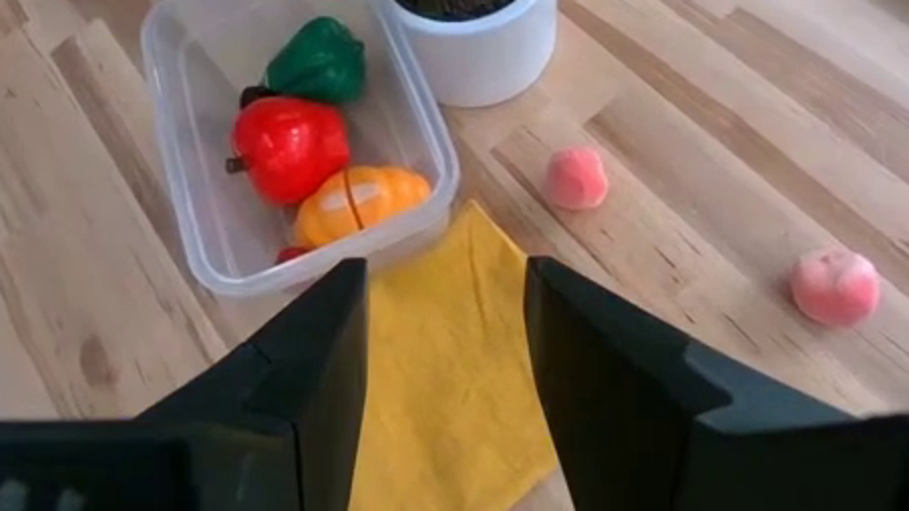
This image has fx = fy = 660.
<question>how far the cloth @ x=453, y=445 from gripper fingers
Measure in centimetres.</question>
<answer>21.7 cm.</answer>
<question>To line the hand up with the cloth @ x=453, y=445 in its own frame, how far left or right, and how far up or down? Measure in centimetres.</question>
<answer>1.6 cm right, 16.5 cm down.</answer>
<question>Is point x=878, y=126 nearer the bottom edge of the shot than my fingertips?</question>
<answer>No.</answer>
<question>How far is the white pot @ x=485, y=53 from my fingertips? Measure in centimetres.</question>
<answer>23.1 cm.</answer>
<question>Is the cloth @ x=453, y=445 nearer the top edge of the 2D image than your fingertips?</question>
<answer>No.</answer>
